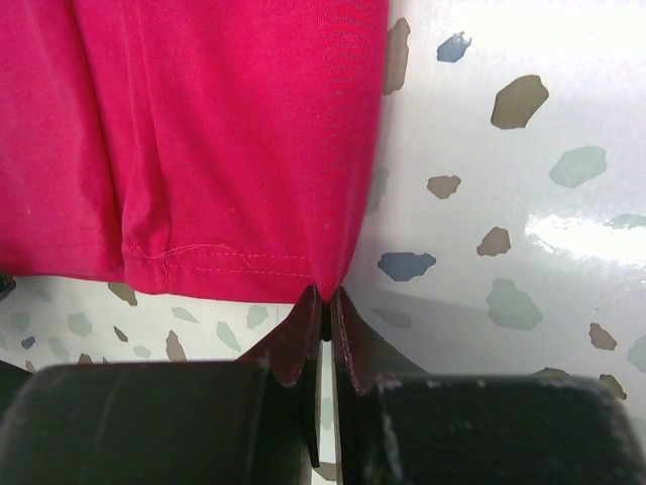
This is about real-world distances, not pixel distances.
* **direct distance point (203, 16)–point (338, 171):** 71 mm
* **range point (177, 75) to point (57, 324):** 167 mm
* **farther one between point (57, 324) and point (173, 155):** Point (57, 324)
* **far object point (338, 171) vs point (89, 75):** Point (89, 75)
